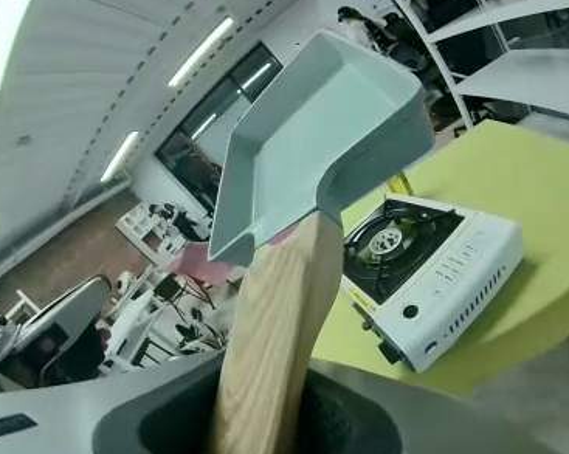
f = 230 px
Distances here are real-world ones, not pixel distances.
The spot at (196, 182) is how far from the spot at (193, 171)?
About 256 mm.
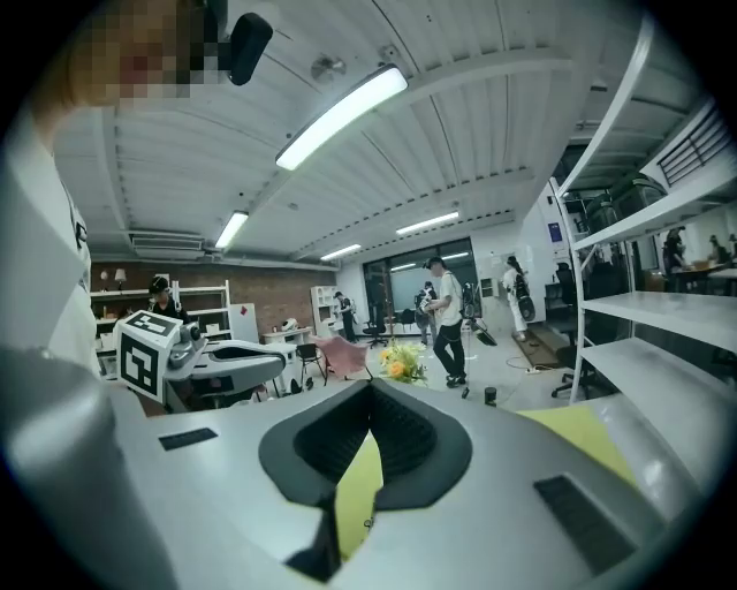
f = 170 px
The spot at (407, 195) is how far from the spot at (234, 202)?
About 2691 mm.
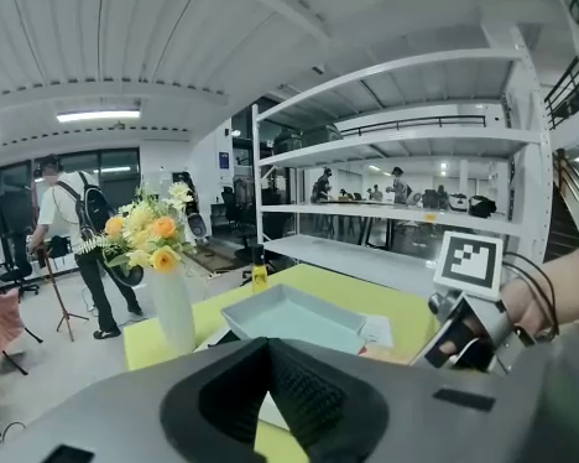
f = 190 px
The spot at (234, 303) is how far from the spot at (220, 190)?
About 4891 mm.
